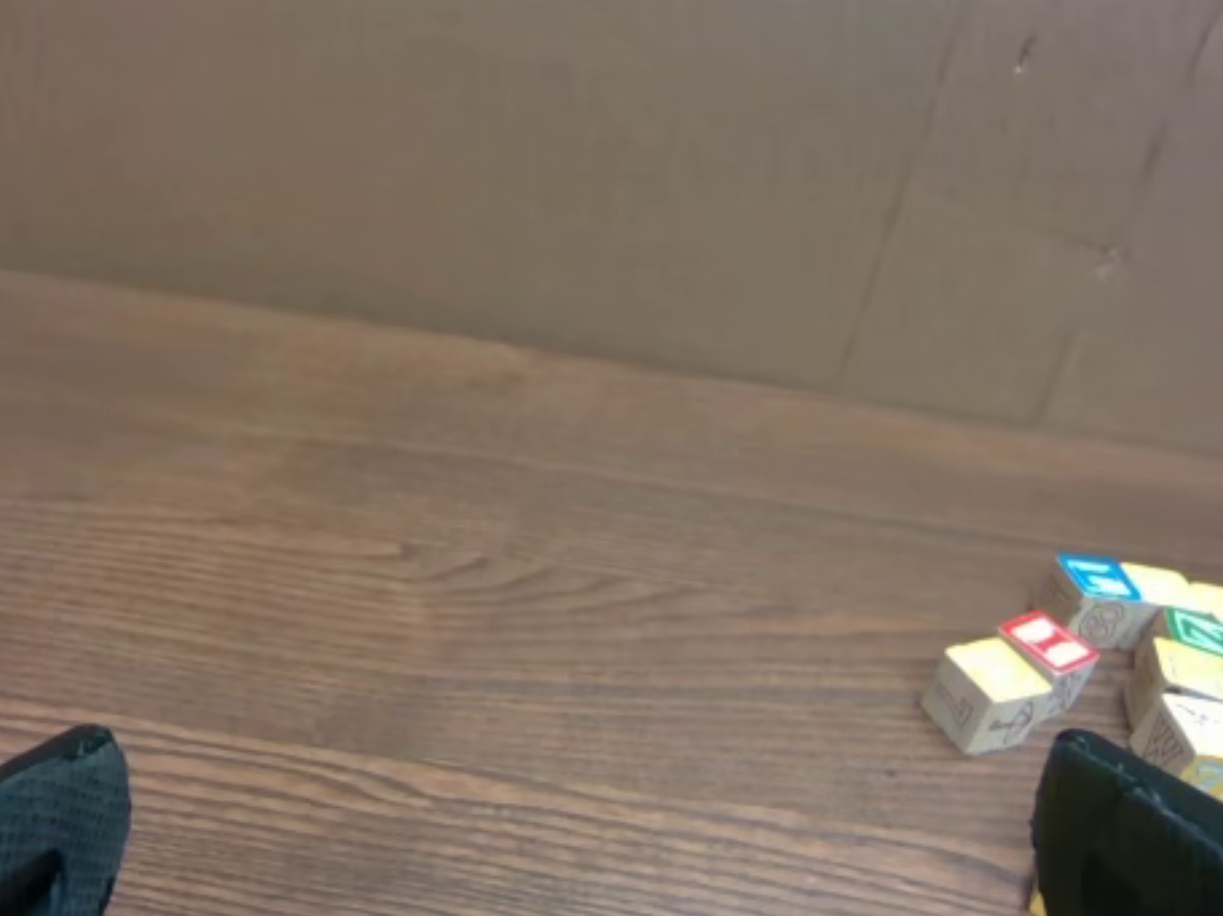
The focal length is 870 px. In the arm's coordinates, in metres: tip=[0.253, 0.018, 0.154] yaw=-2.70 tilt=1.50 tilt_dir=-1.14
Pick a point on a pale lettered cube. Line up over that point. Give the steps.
Pale lettered cube: pixel (1194, 737)
Spot straight below the gripper: below the image
Gap right in the image ~ 0.253 m
Gap up in the image ~ 0.159 m
Image right, in the arm's axes = (cos(yaw), sin(yaw)) = (cos(-2.70), sin(-2.70)) = (-0.904, -0.427)
Image up, in the arm's axes = (-sin(yaw), cos(yaw)) = (0.427, -0.904)
Move = gap right * image right + gap up * image up = 0.253 * (-0.904, -0.427) + 0.159 * (0.427, -0.904) = (-0.161, -0.252) m
Target = tip + move = (0.253, 0.018) + (-0.161, -0.252) = (0.092, -0.234) m
Distance to move = sqrt((-0.161)**2 + (-0.252)**2) = 0.299 m
Lined up to begin with (within 0.02 m)? 0.299 >= 0.02, so no
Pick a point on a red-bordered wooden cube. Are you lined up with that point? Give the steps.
Red-bordered wooden cube: pixel (1058, 652)
Spot straight below the gripper: below the image
Gap right in the image ~ 0.218 m
Gap up in the image ~ 0.198 m
Image right, in the arm's axes = (cos(yaw), sin(yaw)) = (cos(-2.70), sin(-2.70)) = (-0.904, -0.427)
Image up, in the arm's axes = (-sin(yaw), cos(yaw)) = (0.427, -0.904)
Move = gap right * image right + gap up * image up = 0.218 * (-0.904, -0.427) + 0.198 * (0.427, -0.904) = (-0.113, -0.272) m
Target = tip + move = (0.253, 0.018) + (-0.113, -0.272) = (0.140, -0.254) m
Distance to move = sqrt((-0.113)**2 + (-0.272)**2) = 0.295 m
Lined up (within 0.02 m)? 0.295 >= 0.02, so no
